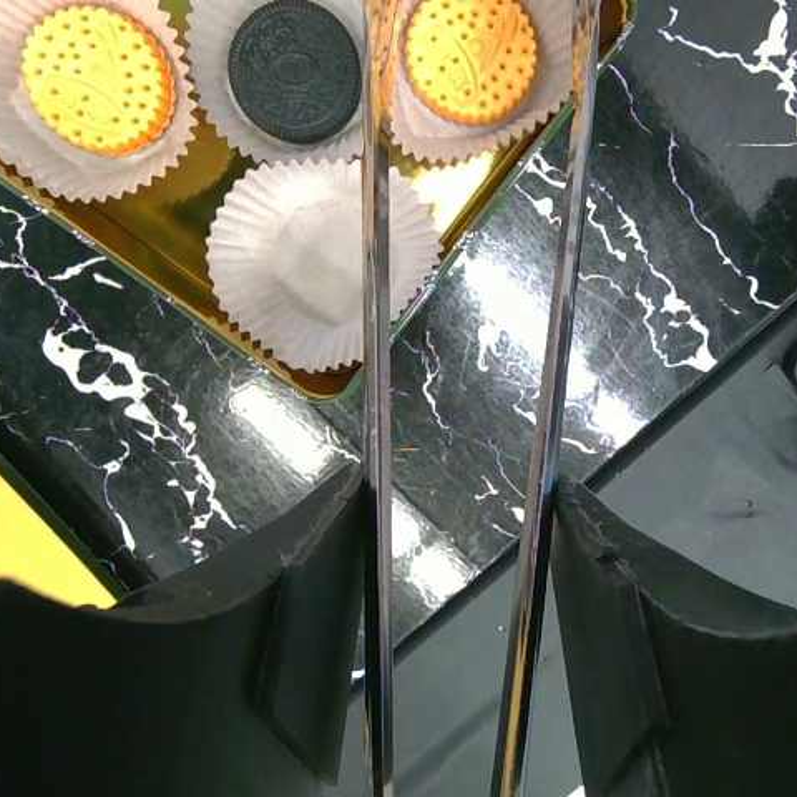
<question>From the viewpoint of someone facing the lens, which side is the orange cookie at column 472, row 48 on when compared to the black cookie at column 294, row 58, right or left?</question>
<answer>left</answer>
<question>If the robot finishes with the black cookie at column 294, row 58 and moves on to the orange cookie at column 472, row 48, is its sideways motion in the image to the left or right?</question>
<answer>right</answer>
